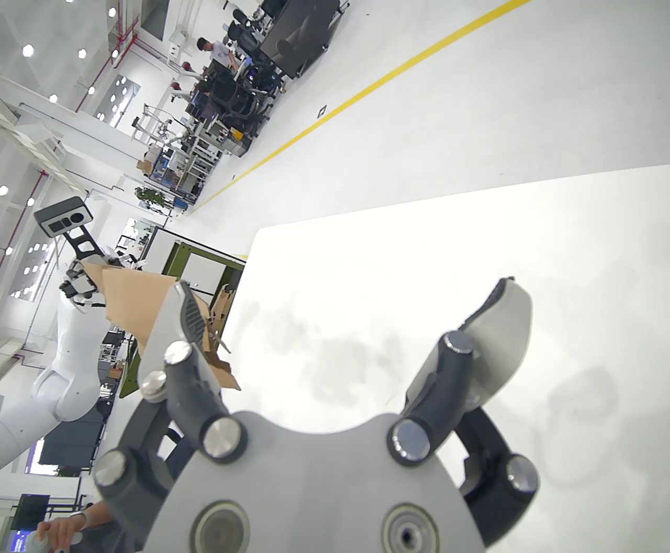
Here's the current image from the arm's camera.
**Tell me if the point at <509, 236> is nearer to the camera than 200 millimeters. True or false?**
False.

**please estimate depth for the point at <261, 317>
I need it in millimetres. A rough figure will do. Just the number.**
653

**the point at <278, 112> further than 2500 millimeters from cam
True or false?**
True.

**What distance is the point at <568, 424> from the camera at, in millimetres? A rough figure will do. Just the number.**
189

